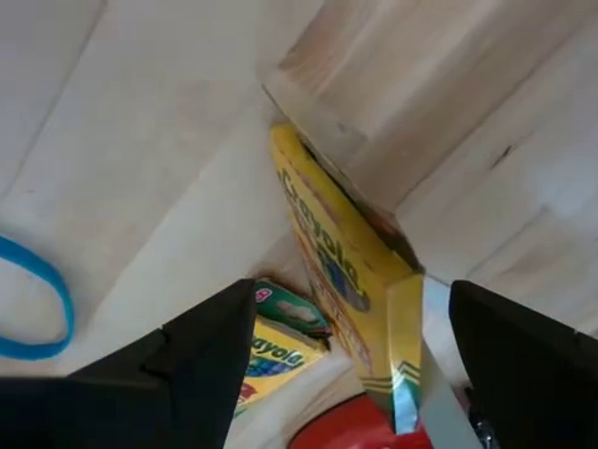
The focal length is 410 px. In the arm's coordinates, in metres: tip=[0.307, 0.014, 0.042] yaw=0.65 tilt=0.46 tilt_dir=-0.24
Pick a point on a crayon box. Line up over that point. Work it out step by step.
Crayon box: pixel (345, 293)
Going straight down, the gripper lands at: (356, 295)
Offset right in the picture ≈ 0.001 m
Offset up in the picture ≈ -0.008 m
Picture right, in the arm's axes = (cos(yaw), sin(yaw)) = (cos(0.65), sin(0.65)) = (0.796, 0.605)
Picture up, in the arm's axes = (-sin(yaw), cos(yaw)) = (-0.605, 0.796)
Move = offset right * picture right + offset up * picture up = 0.001 * (0.796, 0.605) + (-0.008) * (-0.605, 0.796) = (0.006, -0.006) m
Goal = tip + move = (0.307, 0.014) + (0.006, -0.006) = (0.313, 0.008) m
Length of the move = sqrt(0.006^2 + (-0.006)^2) = 0.008 m
Already lined up (within 0.02 m)? 0.008 < 0.02, so yes
